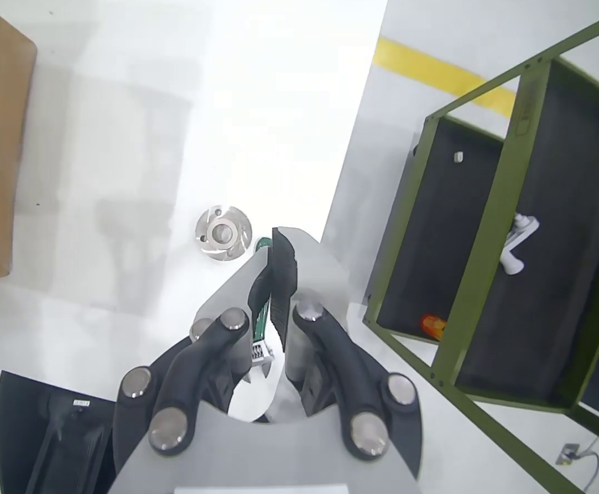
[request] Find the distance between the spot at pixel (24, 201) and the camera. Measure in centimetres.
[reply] I'd estimate 23.0 cm.
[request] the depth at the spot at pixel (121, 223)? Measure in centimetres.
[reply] About 24.9 cm.
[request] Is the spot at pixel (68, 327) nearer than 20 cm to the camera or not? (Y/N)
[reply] N
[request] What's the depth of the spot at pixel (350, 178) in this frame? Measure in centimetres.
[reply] About 91.9 cm from the camera.
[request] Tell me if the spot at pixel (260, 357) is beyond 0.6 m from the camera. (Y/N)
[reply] N
